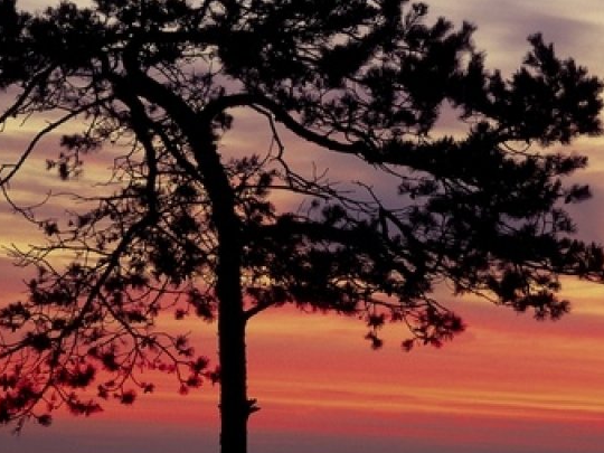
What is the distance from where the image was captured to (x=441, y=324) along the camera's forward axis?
14.4 m

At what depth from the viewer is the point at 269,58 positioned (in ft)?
44.4

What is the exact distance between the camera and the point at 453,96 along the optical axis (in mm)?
13683

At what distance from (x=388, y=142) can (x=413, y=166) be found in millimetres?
367

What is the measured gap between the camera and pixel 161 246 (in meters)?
13.9

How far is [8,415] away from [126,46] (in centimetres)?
397

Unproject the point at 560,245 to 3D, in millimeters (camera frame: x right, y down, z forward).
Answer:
(2692, 196, 13835)

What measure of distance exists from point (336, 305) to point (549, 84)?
10.5 feet

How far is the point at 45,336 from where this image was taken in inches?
542

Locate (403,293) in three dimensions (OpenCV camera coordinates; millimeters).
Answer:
(1061, 703, 14006)

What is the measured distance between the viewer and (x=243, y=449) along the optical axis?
1304 centimetres

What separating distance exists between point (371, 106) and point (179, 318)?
316cm

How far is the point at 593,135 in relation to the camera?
14101 millimetres

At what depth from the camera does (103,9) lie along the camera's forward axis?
43.2 feet

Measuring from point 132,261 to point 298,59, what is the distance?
2729 millimetres

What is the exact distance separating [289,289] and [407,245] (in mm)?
1296

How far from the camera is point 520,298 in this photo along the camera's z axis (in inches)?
553

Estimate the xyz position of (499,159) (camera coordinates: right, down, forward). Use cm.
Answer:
(203, -69, 1370)
